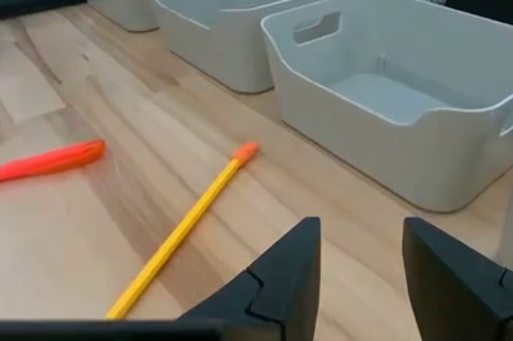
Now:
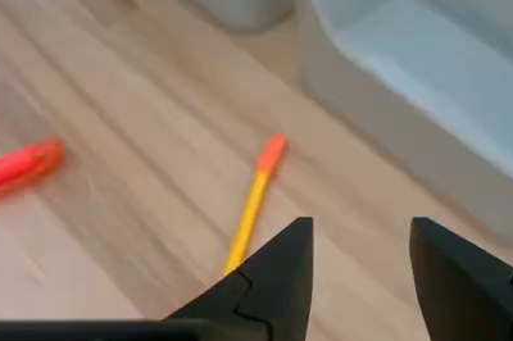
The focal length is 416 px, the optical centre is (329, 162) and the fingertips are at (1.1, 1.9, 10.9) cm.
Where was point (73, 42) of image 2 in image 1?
[132, 101]
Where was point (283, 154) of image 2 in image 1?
[255, 154]
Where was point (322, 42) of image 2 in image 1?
[285, 76]
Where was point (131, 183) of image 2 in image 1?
[143, 168]
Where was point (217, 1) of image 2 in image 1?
[229, 73]
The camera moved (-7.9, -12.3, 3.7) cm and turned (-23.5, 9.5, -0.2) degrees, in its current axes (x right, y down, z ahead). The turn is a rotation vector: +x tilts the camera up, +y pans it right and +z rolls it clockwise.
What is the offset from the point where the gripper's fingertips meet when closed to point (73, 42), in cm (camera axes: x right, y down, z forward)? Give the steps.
Same point in image 1: (132, 101)
Lens distortion: small
Without the rotation = (132, 101) rotated by (23.5, -9.5, 0.2) degrees = (-7, -118)
Disparity in y = -118 - 42 = -160 px
Pixels from centre = -118 - 162 = -280 px
Depth = (focal length · move down - pixels from centre · move ahead) / disparity = (416 · (-12.3) - (-280) · 3.7) / (-160) = (-5116.8 - (-1036)) / (-160) = -4080.8 / (-160) = 25.5 cm
Right of the camera = (x - centre x) · depth / focal length = (73 - 329) · 25.5 / 416 = -15.7 cm
Down from the camera = (y - centre y) · depth / focal length = (42 - 162) · 25.5 / 416 = -7.4 cm
From the fingertips = (right, down, depth) - fingertips = (-15.7, -7.4, 25.5) - (1.1, 1.9, 10.9) = (-16.8, -9.3, 14.6) cm
Would the fingertips close on that exact spot? no
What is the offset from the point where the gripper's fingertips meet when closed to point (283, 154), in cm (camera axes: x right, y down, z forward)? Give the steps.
Same point in image 1: (255, 154)
Lens distortion: small
Without the rotation = (255, 154) rotated by (23.5, -9.5, 0.2) degrees = (169, -34)
Disparity in y = -34 - 154 = -188 px
Pixels from centre = -34 - 162 = -196 px
Depth = (focal length · move down - pixels from centre · move ahead) / disparity = (416 · (-12.3) - (-196) · 3.7) / (-188) = (-5116.8 - (-725.2)) / (-188) = -4391.6 / (-188) = 23.4 cm
Right of the camera = (x - centre x) · depth / focal length = (283 - 329) · 23.4 / 416 = -2.6 cm
Down from the camera = (y - centre y) · depth / focal length = (154 - 162) · 23.4 / 416 = -0.4 cm
From the fingertips = (right, down, depth) - fingertips = (-2.6, -0.4, 23.4) - (1.1, 1.9, 10.9) = (-3.7, -2.3, 12.5) cm
Would the fingertips close on that exact spot? no
